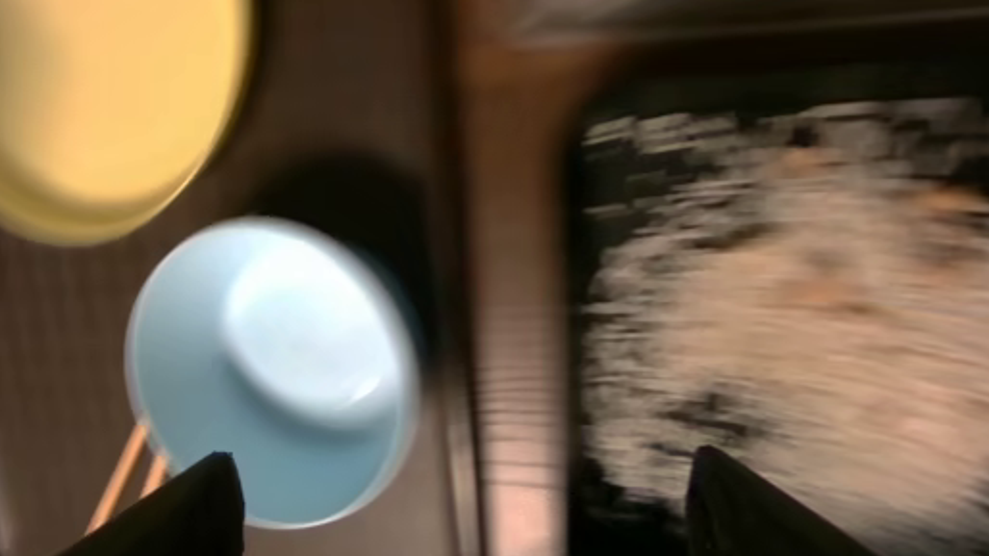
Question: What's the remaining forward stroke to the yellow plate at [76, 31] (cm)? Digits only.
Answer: 23.4

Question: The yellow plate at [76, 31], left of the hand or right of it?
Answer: left

